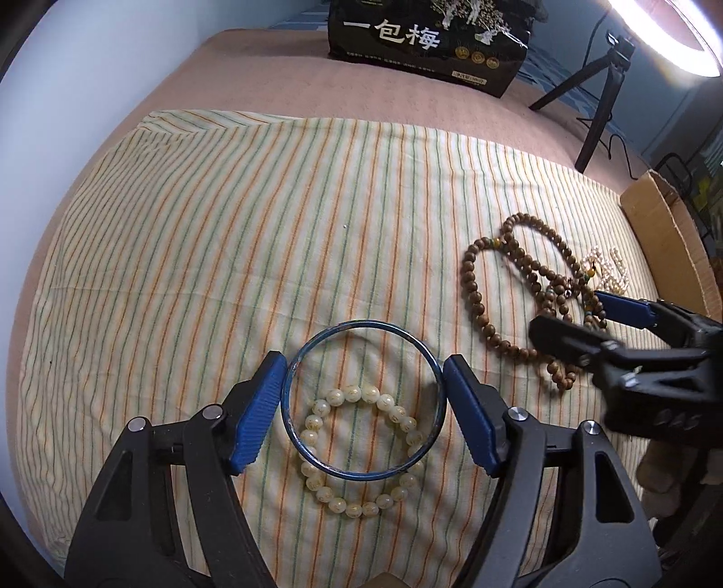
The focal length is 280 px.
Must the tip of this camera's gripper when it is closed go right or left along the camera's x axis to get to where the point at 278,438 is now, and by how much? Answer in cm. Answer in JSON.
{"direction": "left", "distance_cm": 3.6}

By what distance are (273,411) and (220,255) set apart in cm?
8.6

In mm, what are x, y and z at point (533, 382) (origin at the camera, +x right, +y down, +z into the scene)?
(95, 53, 126)

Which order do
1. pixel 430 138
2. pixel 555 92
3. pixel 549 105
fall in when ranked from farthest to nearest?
1. pixel 549 105
2. pixel 555 92
3. pixel 430 138

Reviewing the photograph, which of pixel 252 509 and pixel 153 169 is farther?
pixel 153 169

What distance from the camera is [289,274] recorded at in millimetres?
135

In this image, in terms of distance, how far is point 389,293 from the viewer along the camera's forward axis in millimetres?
138

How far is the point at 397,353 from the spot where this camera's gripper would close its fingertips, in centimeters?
1.8

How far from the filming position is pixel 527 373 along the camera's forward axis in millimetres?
128

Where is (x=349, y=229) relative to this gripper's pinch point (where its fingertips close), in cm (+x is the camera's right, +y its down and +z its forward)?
(-0.6, -6.6, 1.9)

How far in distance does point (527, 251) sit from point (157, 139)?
303 millimetres

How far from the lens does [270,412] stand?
91 mm

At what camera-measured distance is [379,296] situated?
13.7 cm

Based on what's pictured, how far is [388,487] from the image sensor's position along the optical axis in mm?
101

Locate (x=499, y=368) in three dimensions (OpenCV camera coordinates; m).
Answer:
(0.071, 0.043, 0.128)

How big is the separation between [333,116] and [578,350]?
0.23 m

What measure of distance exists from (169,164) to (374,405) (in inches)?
8.21

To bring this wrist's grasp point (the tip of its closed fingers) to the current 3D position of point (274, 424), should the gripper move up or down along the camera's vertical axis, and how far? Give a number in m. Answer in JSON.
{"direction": "down", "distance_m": 0.025}

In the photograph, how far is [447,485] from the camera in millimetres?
103

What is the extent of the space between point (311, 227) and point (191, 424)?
11.4 centimetres

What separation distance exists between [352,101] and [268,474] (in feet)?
0.90

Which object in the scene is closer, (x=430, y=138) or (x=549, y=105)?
(x=430, y=138)

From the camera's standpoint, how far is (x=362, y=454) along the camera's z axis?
0.349 feet

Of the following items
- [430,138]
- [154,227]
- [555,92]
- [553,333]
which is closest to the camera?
[553,333]

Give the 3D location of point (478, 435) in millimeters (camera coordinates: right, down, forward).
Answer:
(35, 45, 70)

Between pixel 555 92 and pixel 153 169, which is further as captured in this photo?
pixel 555 92

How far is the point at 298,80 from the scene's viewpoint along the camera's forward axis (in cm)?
22.2
